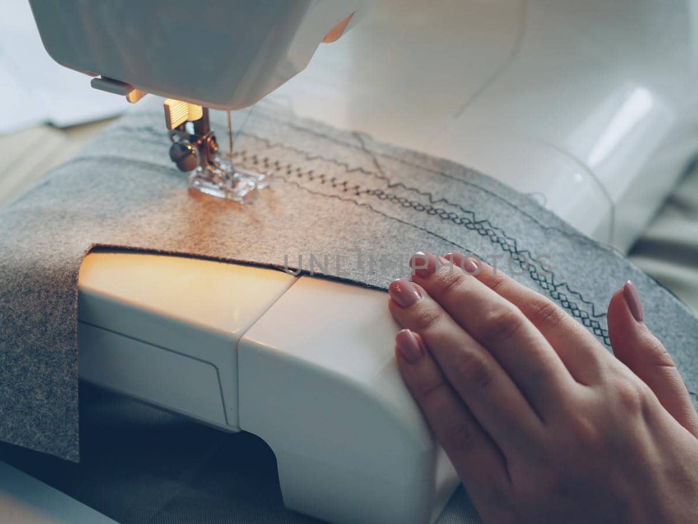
- Hey, how wide's the metal presser foot @ 205,154? I need it in inches. Leave out the unit.
= 0.8
- What is the true length of the metal presser foot @ 205,154, not its size in pixels? I need it in inches. Leave out the unit.
= 1.7
- I'd like the distance from the camera to the sewing needle. I need it in inches. Leave out the unit.
= 13.1
